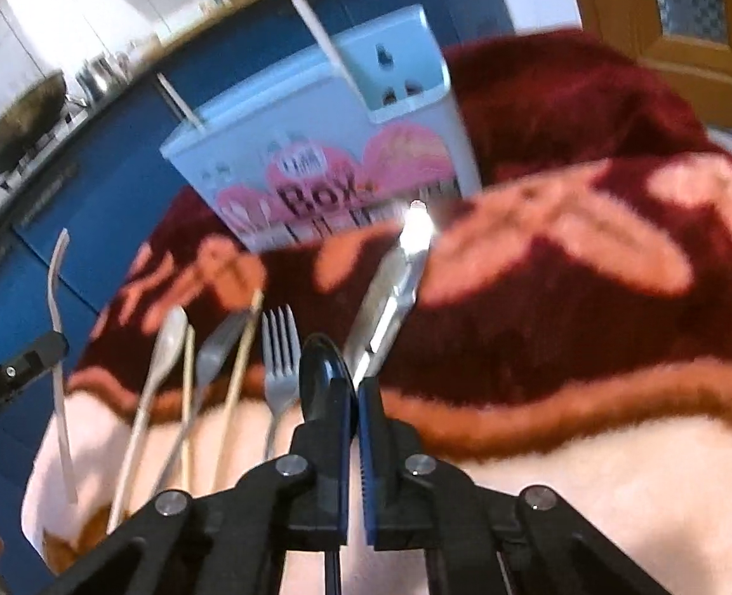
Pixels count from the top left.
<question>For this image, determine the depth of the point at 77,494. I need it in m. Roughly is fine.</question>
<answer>0.20 metres</answer>
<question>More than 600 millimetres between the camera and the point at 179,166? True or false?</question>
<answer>false</answer>
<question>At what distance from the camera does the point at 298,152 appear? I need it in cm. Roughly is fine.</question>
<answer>21 centimetres</answer>
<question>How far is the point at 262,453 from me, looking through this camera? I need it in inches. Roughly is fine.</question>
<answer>7 inches</answer>
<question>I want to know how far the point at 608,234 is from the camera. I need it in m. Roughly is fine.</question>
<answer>0.16 metres</answer>
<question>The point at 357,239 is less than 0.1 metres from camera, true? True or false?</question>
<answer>false</answer>
